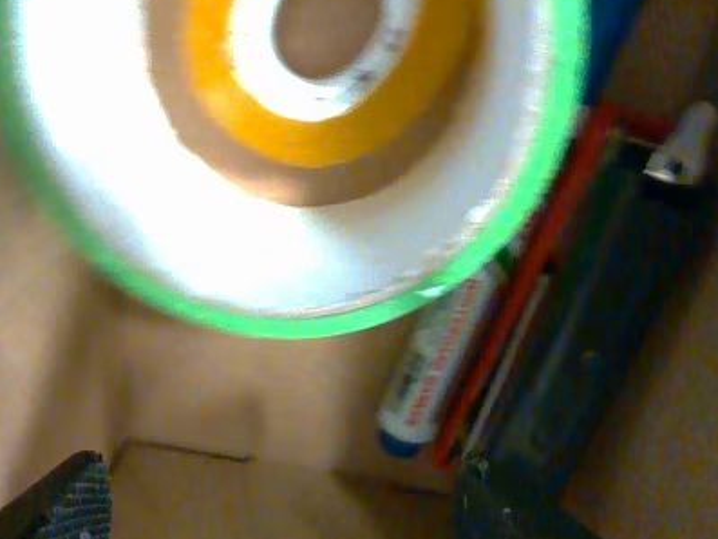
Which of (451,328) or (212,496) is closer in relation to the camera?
(451,328)

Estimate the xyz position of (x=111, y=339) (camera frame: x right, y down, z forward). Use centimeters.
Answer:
(-7.1, 2.0, 16.2)

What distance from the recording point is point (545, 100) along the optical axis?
87 mm

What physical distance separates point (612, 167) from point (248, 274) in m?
0.07

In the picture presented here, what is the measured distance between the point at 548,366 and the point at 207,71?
96mm

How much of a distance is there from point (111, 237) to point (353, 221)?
0.179ft

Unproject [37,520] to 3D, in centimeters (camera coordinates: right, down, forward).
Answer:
(-3.8, 3.0, 6.5)

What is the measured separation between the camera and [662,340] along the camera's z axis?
12.9 centimetres

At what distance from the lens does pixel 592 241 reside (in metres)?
0.12

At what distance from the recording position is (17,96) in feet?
0.29

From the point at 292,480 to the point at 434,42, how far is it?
0.453 ft

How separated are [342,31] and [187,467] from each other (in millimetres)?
138

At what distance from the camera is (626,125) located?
0.414ft

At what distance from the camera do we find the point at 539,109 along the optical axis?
87 millimetres

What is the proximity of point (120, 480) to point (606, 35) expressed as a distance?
0.17m

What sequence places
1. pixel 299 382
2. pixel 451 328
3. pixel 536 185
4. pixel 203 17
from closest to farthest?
pixel 536 185 → pixel 203 17 → pixel 451 328 → pixel 299 382

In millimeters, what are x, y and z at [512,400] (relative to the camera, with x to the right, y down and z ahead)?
(35, 31, 142)

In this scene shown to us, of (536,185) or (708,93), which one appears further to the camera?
(708,93)

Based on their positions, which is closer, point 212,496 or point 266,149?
point 266,149

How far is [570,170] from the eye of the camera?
0.422 ft

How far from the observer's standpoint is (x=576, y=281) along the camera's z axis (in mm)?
127

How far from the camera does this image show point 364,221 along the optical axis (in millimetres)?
131

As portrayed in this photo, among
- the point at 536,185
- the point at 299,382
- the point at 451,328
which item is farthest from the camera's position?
the point at 299,382
